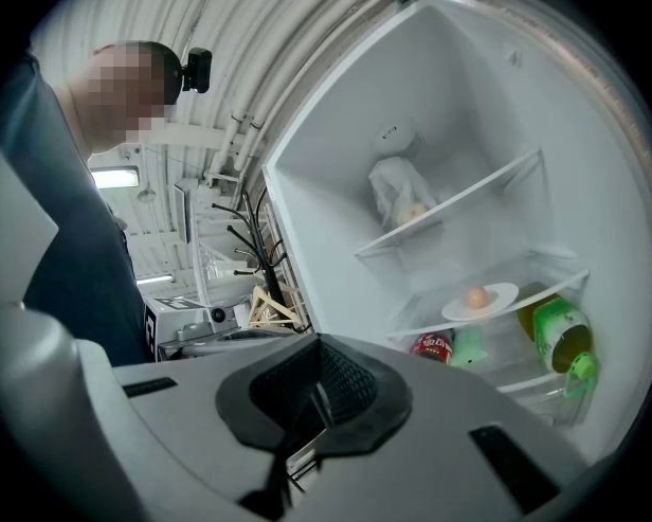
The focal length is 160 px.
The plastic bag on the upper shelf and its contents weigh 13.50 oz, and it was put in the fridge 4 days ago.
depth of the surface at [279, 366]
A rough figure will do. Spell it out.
seventy millimetres
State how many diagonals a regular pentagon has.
A regular pentagon has five diagonals.
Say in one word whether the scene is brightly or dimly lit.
Brightly
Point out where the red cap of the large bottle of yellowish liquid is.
The large bottle's cap is green, not red, and it is at the lower right of the fridge.
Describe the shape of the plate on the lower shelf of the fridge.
The plate is round, though it looks oval from this angle.
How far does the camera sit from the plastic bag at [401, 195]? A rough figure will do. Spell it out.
three hundred sixty-one millimetres
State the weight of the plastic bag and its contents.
13.50 oz
